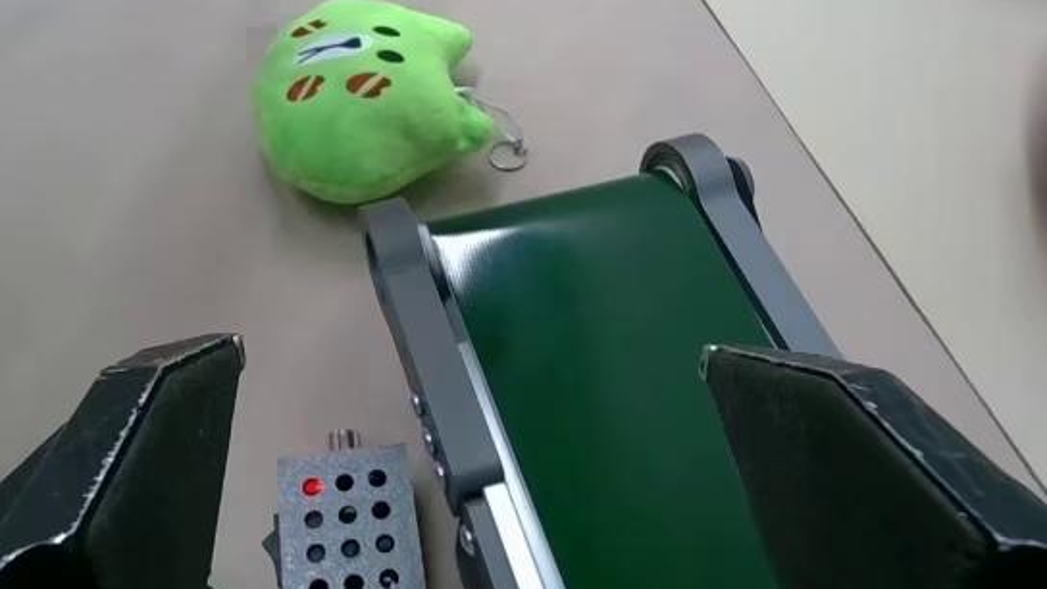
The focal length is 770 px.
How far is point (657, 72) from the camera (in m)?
0.348
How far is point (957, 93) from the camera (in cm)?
34.4
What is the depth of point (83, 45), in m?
0.350
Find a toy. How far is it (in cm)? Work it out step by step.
Pixel: (360, 108)
Endpoints: (258, 123), (448, 75)
Size in the image = √((448 - 258)² + (123 - 75)²) = 196 px
True size ≈ 7.5 cm
Distance = focal length · true size / size in the image = 770 · 7.5 / 196 = 29.5 cm
